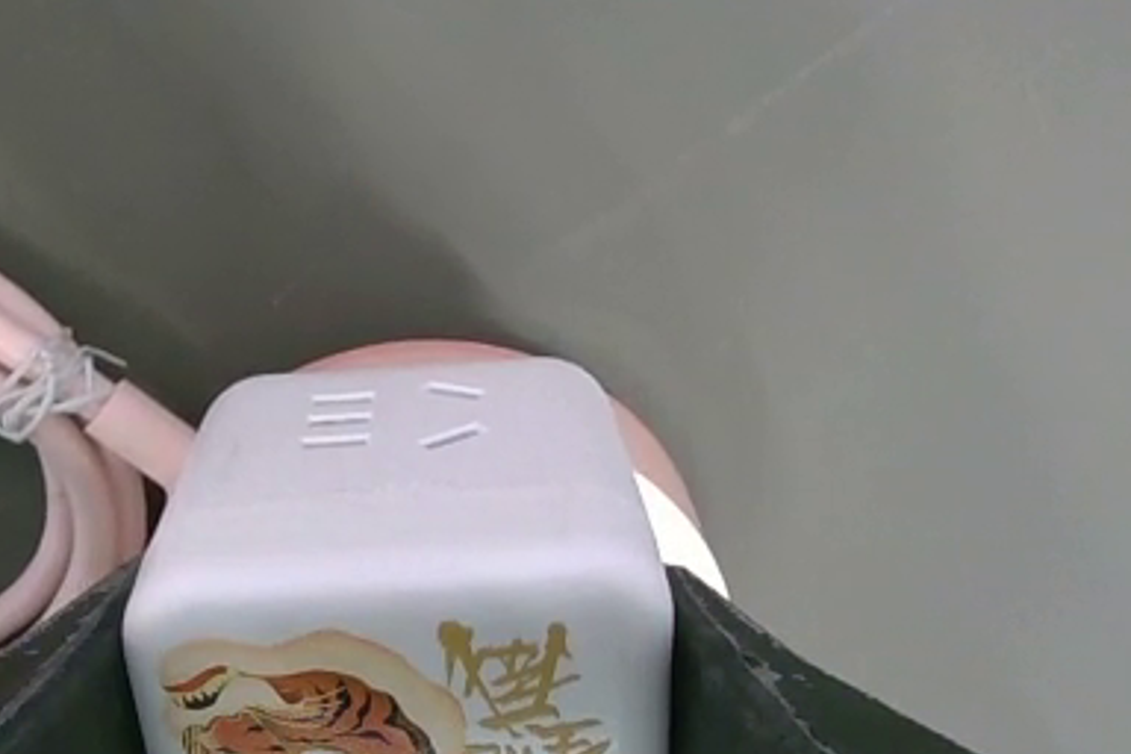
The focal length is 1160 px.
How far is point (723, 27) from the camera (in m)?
0.188
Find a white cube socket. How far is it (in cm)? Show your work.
Location: (399, 619)
Edge pixels: (133, 687), (665, 653)
Size in the image = sqrt((665 - 133)^2 + (687 - 653)^2) = 533 px
Real size ≈ 5.6 cm
Distance from the camera = focal length * real size / size in the image = 1160 * 5.6 / 533 = 12.2 cm
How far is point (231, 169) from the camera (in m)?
0.191
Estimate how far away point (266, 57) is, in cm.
18.5
